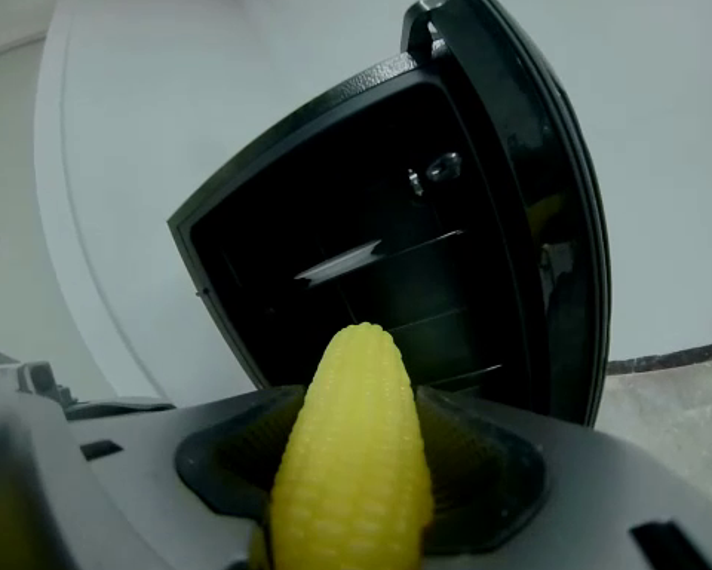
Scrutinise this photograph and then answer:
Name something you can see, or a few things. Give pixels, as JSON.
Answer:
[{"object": "dark fridge", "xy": [380, 260]}, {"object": "corn", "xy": [352, 483]}]

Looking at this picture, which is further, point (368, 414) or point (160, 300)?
point (160, 300)

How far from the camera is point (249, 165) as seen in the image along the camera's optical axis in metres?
0.20

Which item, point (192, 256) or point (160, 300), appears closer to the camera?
point (192, 256)

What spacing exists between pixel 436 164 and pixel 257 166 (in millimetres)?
181

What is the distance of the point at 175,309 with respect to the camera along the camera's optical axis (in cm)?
51.5

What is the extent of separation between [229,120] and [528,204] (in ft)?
1.97

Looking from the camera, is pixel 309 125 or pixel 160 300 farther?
pixel 160 300

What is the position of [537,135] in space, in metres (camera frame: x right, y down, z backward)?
(0.114, -0.094, -0.100)

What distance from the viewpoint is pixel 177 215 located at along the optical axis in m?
0.24

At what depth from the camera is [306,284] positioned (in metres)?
0.41

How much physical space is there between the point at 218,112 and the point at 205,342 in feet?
1.89

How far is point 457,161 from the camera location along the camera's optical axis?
0.599 feet

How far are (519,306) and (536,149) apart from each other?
0.443 ft

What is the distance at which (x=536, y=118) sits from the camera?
9.5 cm

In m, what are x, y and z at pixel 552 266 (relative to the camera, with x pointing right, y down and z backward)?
(0.144, -0.013, -0.132)

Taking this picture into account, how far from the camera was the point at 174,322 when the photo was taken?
0.52 metres

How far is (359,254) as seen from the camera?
1.244 ft
